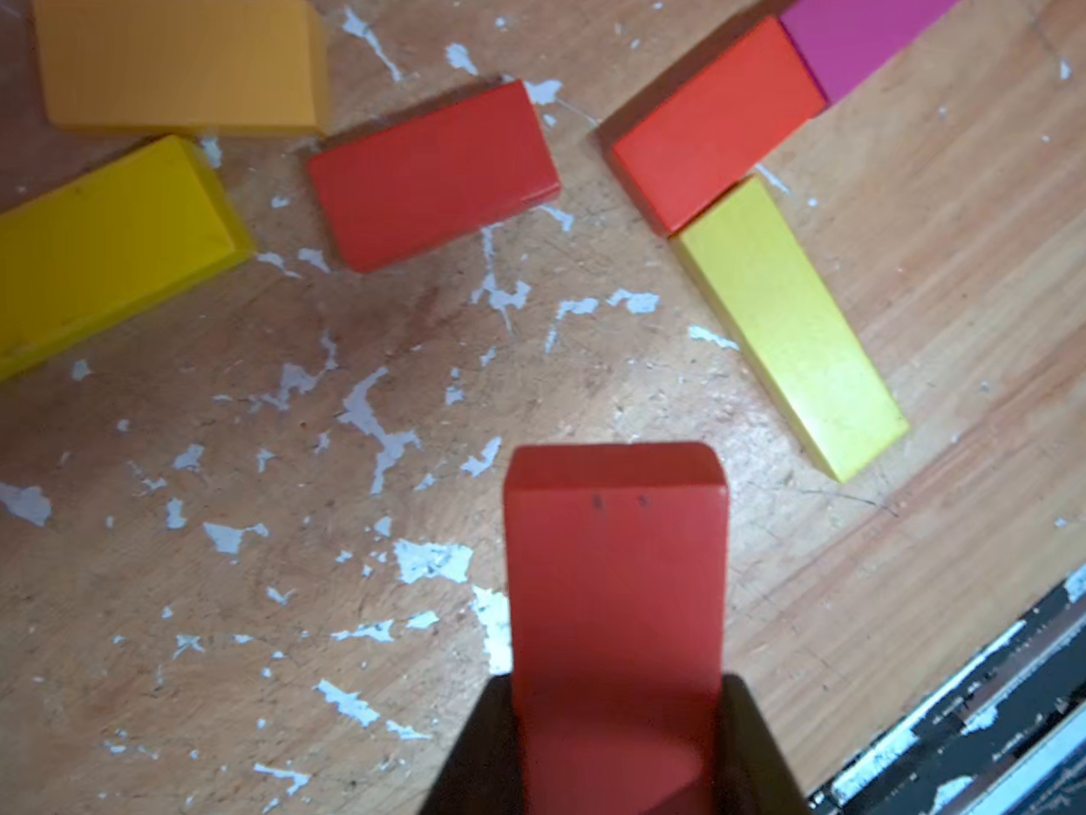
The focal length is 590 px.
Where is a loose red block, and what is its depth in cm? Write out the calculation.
Position in the image: (435, 174)
Opposite edges: (321, 215), (543, 131)
Size in the image = sqrt((543 - 321)^2 + (215 - 131)^2) = 237 px
Physical size ≈ 6.1 cm
Distance = focal length * physical size / size in the image = 590 * 6.1 / 237 = 15.2 cm
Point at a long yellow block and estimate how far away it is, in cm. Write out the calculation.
Position in the image: (791, 329)
Opposite edges: (712, 205), (877, 457)
Size in the image = sqrt((877 - 712)^2 + (457 - 205)^2) = 301 px
Physical size ≈ 8.8 cm
Distance = focal length * physical size / size in the image = 590 * 8.8 / 301 = 17.2 cm
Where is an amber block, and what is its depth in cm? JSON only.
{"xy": [180, 62], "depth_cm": 14.2}
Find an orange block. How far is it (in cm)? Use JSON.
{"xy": [716, 120], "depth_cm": 16.5}
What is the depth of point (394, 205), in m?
0.153
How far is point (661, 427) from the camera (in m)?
0.186
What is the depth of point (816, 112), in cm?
16.9
